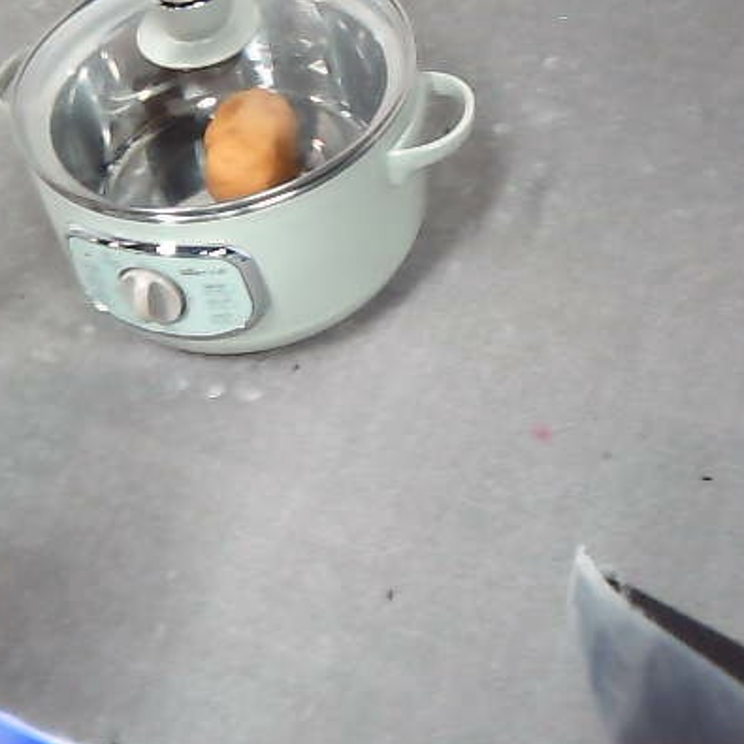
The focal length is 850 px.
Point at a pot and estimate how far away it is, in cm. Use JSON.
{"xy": [242, 249], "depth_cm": 45.9}
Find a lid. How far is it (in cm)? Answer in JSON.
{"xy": [300, 64], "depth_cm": 56.9}
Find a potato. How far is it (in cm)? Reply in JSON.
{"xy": [249, 144], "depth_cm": 51.9}
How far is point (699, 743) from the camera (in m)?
0.10
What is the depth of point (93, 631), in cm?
47.2
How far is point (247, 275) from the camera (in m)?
0.47
